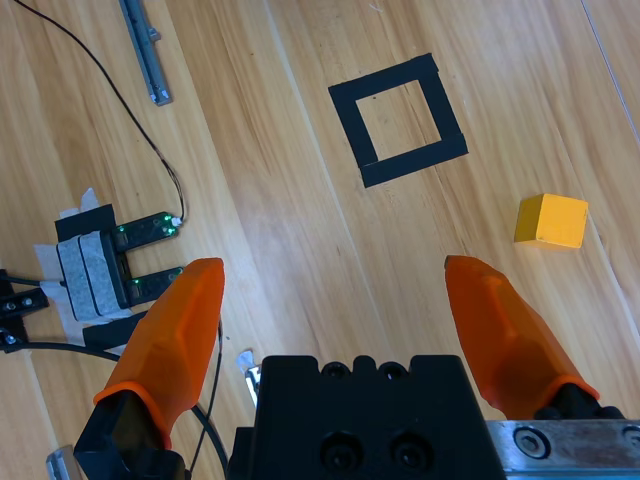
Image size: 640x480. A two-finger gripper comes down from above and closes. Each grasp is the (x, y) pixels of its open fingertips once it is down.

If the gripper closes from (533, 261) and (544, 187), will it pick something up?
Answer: Yes

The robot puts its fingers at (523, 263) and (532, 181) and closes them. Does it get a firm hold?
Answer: Yes

